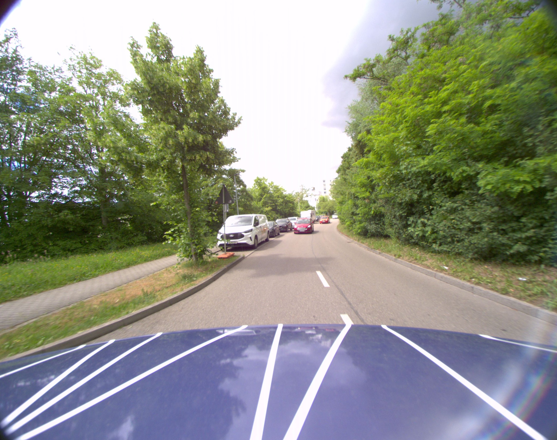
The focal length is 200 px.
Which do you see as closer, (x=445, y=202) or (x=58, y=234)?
(x=445, y=202)

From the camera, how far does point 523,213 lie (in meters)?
3.66

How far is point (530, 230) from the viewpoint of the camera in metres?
3.47

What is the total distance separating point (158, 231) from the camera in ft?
49.5

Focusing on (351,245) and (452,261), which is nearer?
(452,261)

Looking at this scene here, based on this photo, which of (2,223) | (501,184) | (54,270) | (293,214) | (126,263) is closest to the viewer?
(501,184)

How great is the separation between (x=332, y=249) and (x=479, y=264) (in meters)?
6.98

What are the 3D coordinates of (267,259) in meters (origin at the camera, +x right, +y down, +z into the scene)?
(-0.47, 1.72, 8.79)

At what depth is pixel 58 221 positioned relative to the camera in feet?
35.6

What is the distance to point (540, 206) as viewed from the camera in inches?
135

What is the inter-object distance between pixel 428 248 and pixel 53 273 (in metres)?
11.7

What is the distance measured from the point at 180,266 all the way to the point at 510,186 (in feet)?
27.8

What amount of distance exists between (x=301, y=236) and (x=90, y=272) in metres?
15.0

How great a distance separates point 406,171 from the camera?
5767mm

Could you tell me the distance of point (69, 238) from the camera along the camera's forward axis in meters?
11.8

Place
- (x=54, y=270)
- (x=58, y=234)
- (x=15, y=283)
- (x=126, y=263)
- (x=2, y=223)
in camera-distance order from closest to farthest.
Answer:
1. (x=15, y=283)
2. (x=54, y=270)
3. (x=126, y=263)
4. (x=2, y=223)
5. (x=58, y=234)

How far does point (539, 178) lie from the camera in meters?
3.19

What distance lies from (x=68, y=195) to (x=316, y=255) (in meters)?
19.9

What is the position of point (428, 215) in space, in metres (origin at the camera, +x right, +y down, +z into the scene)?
(4.37, -0.12, 5.80)

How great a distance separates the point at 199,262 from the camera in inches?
263

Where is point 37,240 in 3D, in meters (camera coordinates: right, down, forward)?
(-12.48, 1.06, 10.59)

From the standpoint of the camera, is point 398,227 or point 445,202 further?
point 398,227

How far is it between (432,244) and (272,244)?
365 inches
